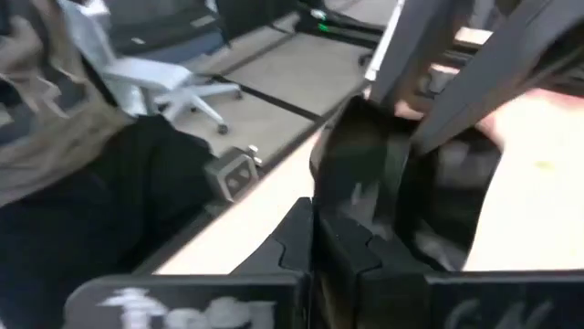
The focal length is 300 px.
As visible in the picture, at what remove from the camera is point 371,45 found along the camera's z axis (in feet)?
1.94

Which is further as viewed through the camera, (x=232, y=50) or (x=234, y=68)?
(x=232, y=50)

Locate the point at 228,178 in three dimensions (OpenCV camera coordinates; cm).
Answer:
(-6.5, 1.6, 31.5)

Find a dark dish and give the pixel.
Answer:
(365, 174)

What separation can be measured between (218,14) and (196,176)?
53.62 inches

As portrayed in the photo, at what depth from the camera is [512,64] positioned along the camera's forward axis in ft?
0.28

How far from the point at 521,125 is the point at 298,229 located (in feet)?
1.46

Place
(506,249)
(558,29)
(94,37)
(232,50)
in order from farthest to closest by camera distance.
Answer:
(232,50), (94,37), (506,249), (558,29)

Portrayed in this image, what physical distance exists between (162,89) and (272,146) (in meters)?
0.96

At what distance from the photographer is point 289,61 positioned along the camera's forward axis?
2.50 m

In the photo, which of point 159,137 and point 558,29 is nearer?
point 558,29

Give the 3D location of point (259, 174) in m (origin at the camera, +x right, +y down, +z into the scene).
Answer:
(-0.038, 0.013, 0.374)

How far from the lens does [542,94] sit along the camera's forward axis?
0.43 metres

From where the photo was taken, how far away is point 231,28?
9.545ft

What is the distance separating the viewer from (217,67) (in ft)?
8.46

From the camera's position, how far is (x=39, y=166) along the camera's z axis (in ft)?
1.62

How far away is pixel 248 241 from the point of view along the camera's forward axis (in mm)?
307

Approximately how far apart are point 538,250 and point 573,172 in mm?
127
